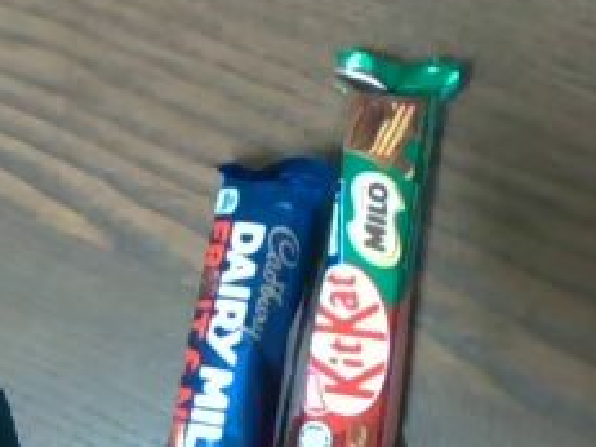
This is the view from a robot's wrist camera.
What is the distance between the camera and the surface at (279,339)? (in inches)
9.6in, roughly.
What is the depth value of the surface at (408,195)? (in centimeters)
The depth is 24.6cm.
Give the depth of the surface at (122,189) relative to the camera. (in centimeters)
About 28.2cm.
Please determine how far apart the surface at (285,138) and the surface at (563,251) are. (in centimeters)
About 9.6cm.
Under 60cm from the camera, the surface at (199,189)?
Yes.
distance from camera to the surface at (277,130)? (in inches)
10.9in, roughly.
